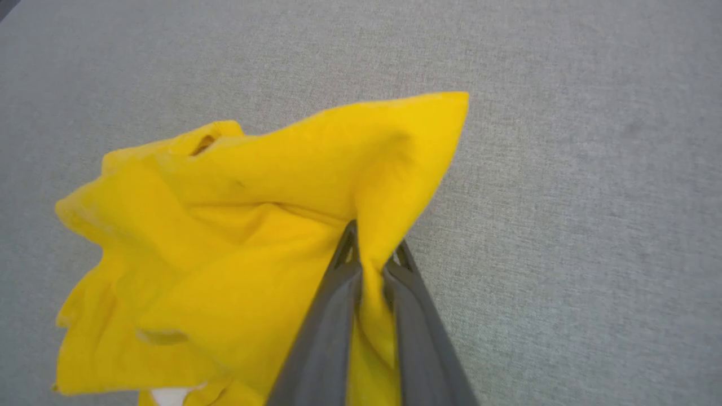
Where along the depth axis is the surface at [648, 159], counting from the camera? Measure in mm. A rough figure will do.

143

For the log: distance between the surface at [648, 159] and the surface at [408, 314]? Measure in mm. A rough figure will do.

170

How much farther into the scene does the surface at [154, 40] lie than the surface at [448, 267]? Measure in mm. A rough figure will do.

92

